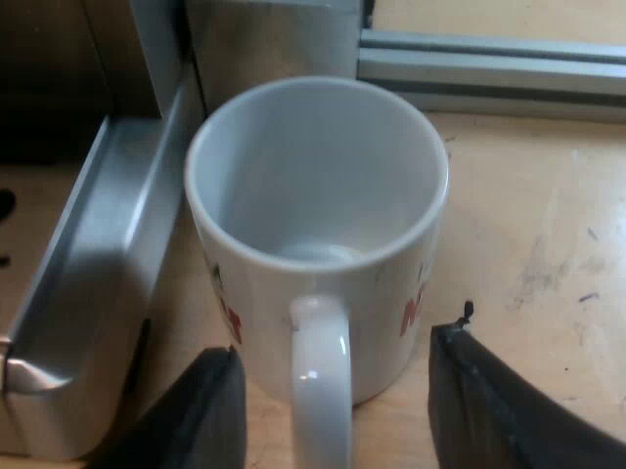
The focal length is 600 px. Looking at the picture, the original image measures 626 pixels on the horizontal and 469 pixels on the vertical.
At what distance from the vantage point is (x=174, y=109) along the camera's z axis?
0.882 ft

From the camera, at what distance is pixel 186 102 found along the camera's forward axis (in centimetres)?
28.2

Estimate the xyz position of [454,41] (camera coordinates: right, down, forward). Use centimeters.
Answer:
(7.3, -11.2, 33.1)

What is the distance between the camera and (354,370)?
0.211m

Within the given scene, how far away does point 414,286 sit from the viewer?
0.192 meters

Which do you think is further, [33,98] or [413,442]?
[33,98]

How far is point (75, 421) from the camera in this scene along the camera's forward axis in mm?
203

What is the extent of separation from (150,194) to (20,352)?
0.078m

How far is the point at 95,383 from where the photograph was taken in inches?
8.00

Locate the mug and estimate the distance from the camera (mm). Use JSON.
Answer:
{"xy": [318, 224], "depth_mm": 261}

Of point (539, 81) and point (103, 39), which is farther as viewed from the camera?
point (539, 81)

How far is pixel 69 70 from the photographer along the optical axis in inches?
9.67

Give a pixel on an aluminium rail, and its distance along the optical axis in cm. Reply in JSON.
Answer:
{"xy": [488, 67], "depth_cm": 31.8}

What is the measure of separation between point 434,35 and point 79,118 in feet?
0.636

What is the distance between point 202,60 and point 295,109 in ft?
0.314

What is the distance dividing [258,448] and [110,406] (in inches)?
2.25

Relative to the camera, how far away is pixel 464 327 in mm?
260

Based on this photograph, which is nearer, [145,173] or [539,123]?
[145,173]

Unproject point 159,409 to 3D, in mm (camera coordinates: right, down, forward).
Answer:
(-25, 26, 94)
